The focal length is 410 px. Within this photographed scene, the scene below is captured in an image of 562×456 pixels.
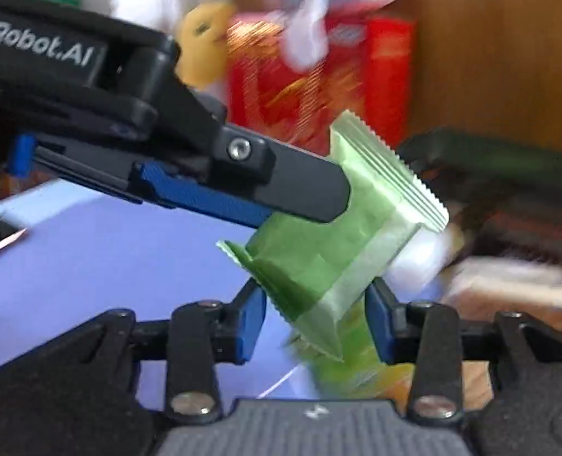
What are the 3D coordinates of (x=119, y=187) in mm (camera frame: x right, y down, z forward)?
(-67, -15, 160)

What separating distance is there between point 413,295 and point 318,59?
0.806 ft

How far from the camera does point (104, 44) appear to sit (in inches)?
2.65

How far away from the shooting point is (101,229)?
0.383 meters

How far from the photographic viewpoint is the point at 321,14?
36.3cm

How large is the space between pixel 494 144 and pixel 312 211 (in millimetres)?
325

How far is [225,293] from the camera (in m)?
0.292

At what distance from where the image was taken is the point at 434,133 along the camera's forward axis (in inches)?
15.33

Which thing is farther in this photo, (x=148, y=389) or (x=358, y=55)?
(x=358, y=55)

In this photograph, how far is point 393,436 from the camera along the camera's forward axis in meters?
0.052

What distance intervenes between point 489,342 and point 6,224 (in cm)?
47.0

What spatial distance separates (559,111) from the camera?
0.368 meters

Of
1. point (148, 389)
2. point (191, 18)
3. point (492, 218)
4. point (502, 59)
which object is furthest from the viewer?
point (191, 18)

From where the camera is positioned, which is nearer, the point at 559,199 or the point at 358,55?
the point at 559,199

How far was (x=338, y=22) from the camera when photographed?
379 millimetres

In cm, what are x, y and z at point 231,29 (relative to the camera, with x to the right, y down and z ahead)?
(-6.8, -25.5, 48.7)

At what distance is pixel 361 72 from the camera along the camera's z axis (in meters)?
0.385

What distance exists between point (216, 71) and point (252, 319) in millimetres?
492

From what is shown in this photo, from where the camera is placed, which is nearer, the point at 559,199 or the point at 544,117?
the point at 559,199

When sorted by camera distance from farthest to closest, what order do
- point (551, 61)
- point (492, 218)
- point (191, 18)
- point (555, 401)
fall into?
point (191, 18)
point (551, 61)
point (492, 218)
point (555, 401)

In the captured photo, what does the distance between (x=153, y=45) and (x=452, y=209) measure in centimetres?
27.1

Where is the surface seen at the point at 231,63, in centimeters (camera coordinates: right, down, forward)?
(-6.8, -21.4, 50.6)

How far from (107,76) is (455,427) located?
0.285 ft
